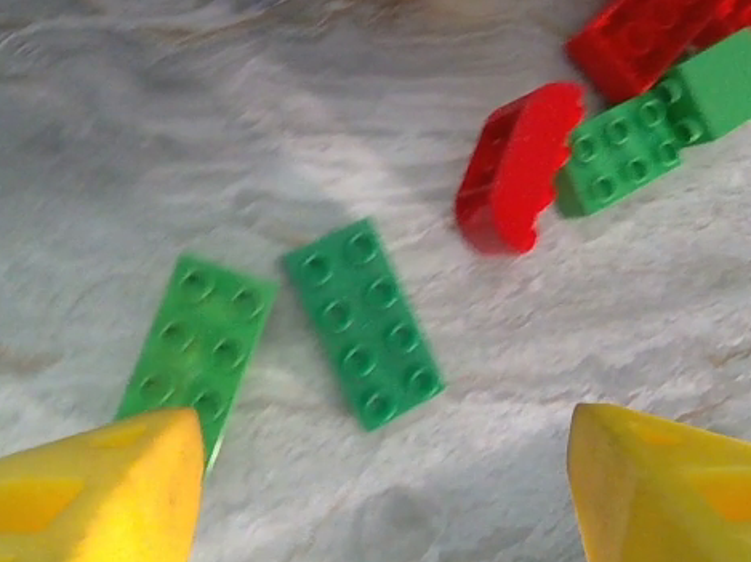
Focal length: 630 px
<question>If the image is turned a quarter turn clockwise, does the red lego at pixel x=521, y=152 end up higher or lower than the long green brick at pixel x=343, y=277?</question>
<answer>lower</answer>
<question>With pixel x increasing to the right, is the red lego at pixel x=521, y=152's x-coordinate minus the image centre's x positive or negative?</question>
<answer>positive</answer>
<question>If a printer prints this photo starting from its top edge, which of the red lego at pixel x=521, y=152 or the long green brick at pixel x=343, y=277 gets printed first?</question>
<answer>the red lego</answer>
